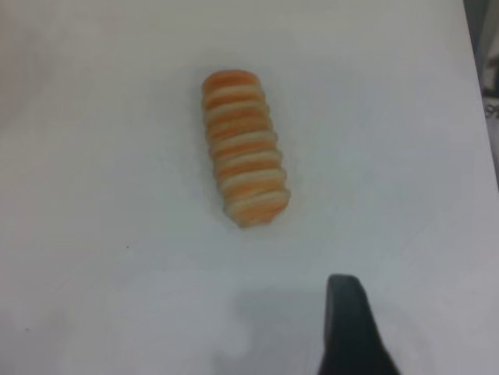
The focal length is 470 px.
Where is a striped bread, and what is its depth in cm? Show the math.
Location: (250, 175)
Edge pixels: (228, 70), (260, 223)
Size in pixels = √((260 − 228)² + (223 − 70)²) = 156 px
Actual size ≈ 14.6 cm
Distance = focal length × actual size / size in pixels = 470 × 14.6 / 156 = 44.0 cm
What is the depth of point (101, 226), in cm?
42.5
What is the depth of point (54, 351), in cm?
39.5
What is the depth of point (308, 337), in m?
0.419
